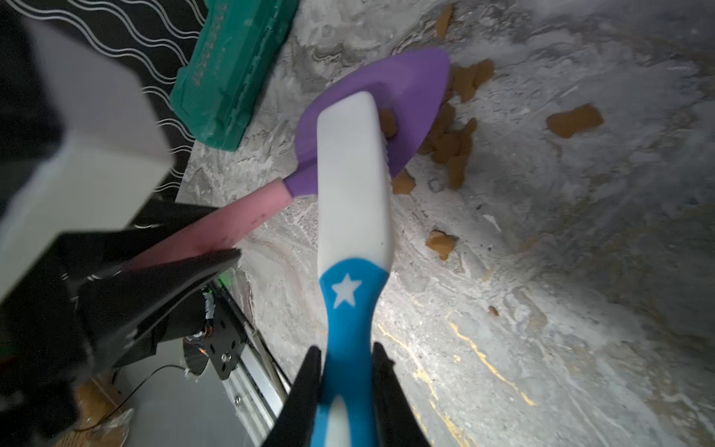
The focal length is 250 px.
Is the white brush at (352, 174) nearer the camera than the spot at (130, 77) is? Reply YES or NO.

NO

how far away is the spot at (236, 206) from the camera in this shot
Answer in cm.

14.6 cm

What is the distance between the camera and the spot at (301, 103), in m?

0.325 m

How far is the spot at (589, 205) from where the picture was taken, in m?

0.158 m

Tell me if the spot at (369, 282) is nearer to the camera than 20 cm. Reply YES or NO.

YES

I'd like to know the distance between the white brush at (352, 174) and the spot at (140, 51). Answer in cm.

53.5 cm

